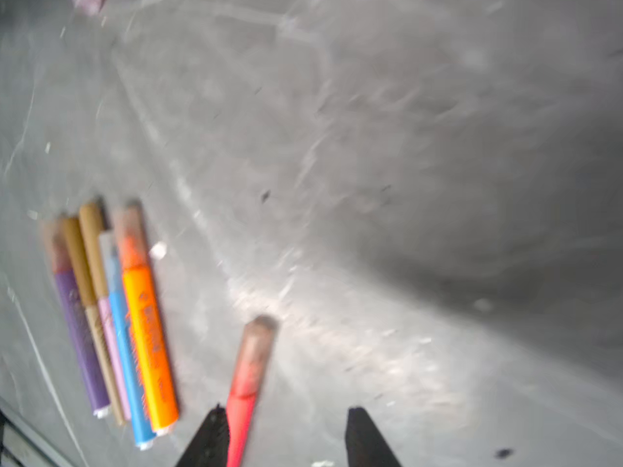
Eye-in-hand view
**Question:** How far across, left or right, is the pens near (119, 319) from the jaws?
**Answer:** left by 101 mm

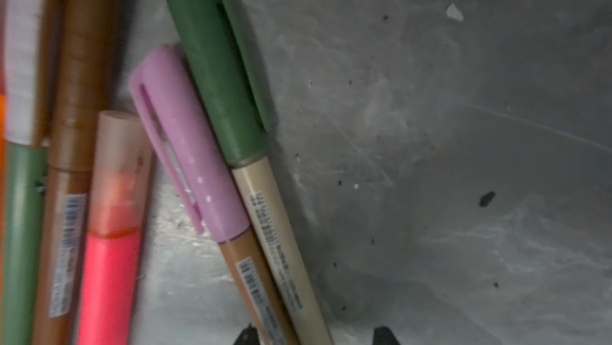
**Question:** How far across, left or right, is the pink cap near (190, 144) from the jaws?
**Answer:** left by 35 mm

